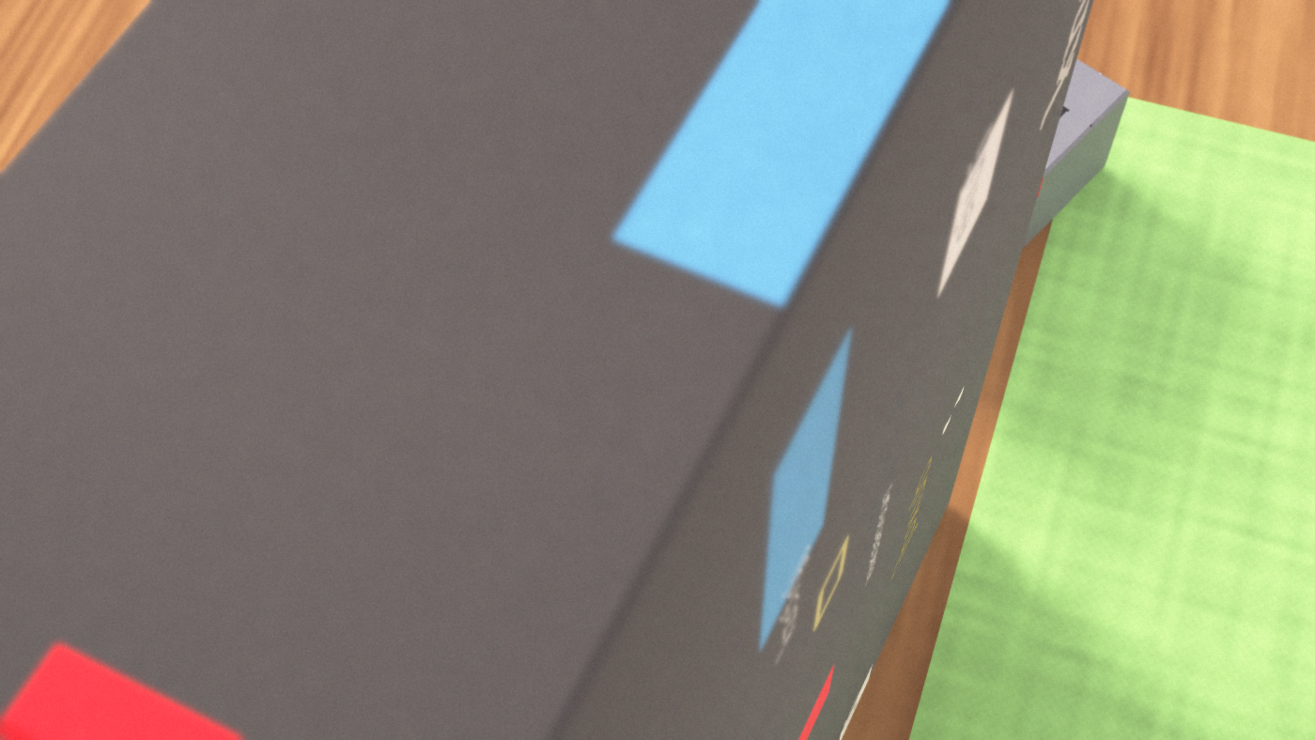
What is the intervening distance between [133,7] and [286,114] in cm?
35.2

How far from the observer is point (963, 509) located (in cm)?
36.9

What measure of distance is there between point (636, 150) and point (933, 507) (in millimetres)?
215

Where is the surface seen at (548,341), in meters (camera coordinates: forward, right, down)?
(0.118, -0.008, -0.002)

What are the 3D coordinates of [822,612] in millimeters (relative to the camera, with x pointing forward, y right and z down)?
(215, 21, 31)

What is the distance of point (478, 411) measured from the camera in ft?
0.38

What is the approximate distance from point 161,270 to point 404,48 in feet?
0.09

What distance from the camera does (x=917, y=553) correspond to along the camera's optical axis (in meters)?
0.34

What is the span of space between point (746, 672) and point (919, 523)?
0.480ft

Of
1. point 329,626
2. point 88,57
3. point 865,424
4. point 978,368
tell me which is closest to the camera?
point 329,626

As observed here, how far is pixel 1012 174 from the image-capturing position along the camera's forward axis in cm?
22.2

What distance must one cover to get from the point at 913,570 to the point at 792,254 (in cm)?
23.5

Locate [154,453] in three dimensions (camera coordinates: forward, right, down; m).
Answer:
(0.114, -0.034, 0.006)

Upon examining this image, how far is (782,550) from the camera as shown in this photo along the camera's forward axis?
0.16 meters

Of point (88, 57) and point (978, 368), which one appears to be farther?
point (88, 57)

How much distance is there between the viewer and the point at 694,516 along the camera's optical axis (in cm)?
11.5

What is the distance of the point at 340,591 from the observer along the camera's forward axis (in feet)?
0.35

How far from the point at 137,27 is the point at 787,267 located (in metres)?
0.06

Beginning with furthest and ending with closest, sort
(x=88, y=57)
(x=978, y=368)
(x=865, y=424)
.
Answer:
(x=88, y=57), (x=978, y=368), (x=865, y=424)

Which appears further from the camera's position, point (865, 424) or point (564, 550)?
point (865, 424)

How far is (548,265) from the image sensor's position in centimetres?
12.1

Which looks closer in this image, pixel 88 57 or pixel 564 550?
pixel 564 550

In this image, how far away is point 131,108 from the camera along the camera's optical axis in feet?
0.42
